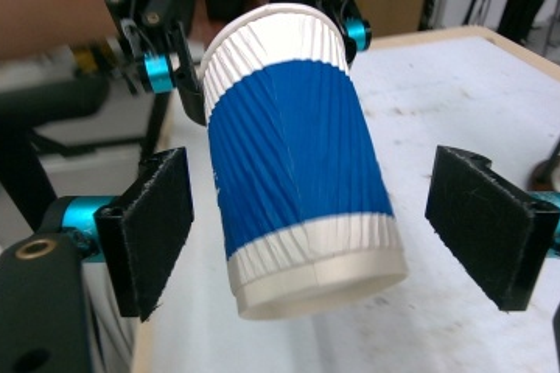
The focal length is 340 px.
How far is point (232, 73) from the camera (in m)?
0.113
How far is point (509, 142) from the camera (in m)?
0.357
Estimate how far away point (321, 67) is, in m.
0.109
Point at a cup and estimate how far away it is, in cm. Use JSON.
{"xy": [296, 156], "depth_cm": 9.6}
